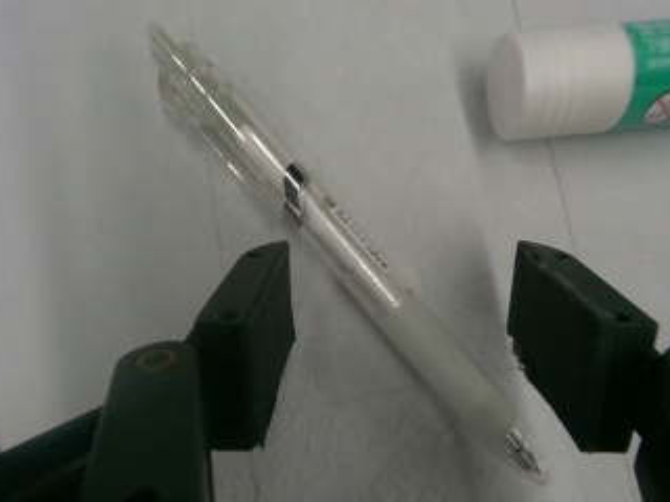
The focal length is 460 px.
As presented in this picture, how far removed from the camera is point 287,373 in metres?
0.117

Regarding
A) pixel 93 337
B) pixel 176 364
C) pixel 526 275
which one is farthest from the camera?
pixel 93 337

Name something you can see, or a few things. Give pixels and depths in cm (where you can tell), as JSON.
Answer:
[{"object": "clear plastic pen", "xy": [338, 237]}, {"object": "green-and-white glue stick", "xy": [641, 80], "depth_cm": 9.9}]

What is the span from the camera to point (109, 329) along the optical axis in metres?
0.120

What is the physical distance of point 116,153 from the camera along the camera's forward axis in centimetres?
12.5

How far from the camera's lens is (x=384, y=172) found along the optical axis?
122 mm

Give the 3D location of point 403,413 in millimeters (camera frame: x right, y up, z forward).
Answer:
(17, -41, 115)

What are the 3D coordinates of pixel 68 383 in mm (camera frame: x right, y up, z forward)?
(-67, -34, 118)

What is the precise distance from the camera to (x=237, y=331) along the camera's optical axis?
6.7cm

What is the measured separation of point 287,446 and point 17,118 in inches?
4.48

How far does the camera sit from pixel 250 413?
0.070 m

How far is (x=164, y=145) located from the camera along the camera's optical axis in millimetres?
125

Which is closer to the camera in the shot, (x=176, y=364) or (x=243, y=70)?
(x=176, y=364)

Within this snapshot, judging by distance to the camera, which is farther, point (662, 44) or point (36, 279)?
point (36, 279)

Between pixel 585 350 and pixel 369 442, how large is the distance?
6.3 cm

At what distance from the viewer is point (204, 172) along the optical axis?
0.124 meters

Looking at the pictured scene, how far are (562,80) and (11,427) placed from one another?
157 mm

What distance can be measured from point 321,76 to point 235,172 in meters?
0.036
